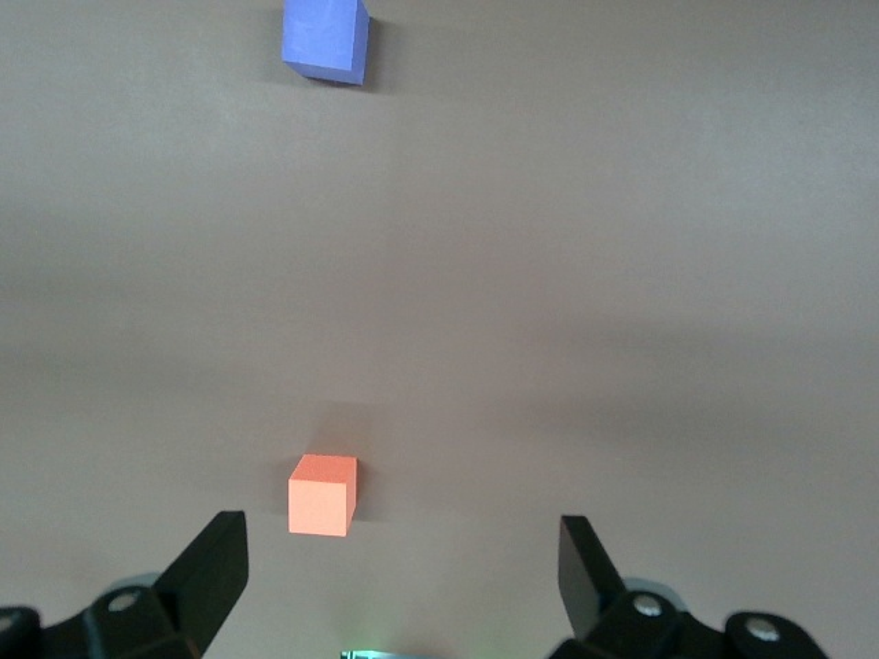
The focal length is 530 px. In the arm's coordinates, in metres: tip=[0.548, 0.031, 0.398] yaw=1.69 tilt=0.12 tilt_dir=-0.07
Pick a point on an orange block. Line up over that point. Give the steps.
Orange block: at (322, 486)
Going straight down, the gripper lands at: (436, 301)
Offset right in the image ≈ -0.120 m
Offset up in the image ≈ -0.183 m
Image right, in the arm's axes = (cos(yaw), sin(yaw)) = (cos(1.69), sin(1.69)) = (-0.119, 0.993)
Image up, in the arm's axes = (-sin(yaw), cos(yaw)) = (-0.993, -0.119)
Move = offset right × image right + offset up × image up = -0.120 × (-0.119, 0.993) + (-0.183) × (-0.993, -0.119) = (0.196, -0.097) m
New position = tip + move = (0.548, 0.031) + (0.196, -0.097) = (0.744, -0.066) m
Distance to move = √(0.196² + (-0.097)²) = 0.219 m
Lined up already (within 0.02 m)? 0.219 ≥ 0.02, so no
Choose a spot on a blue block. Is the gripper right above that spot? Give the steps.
Blue block: at (324, 30)
Going straight down, the gripper lands at: (436, 301)
Offset right in the image ≈ -0.087 m
Offset up in the image ≈ 0.240 m
Image right, in the arm's axes = (cos(yaw), sin(yaw)) = (cos(1.69), sin(1.69)) = (-0.119, 0.993)
Image up, in the arm's axes = (-sin(yaw), cos(yaw)) = (-0.993, -0.119)
Move = offset right × image right + offset up × image up = -0.087 × (-0.119, 0.993) + 0.240 × (-0.993, -0.119) = (-0.228, -0.115) m
New position = tip + move = (0.548, 0.031) + (-0.228, -0.115) = (0.320, -0.084) m
Distance to move = √((-0.228)² + (-0.115)²) = 0.255 m
Lined up (within 0.02 m)? 0.255 ≥ 0.02, so no
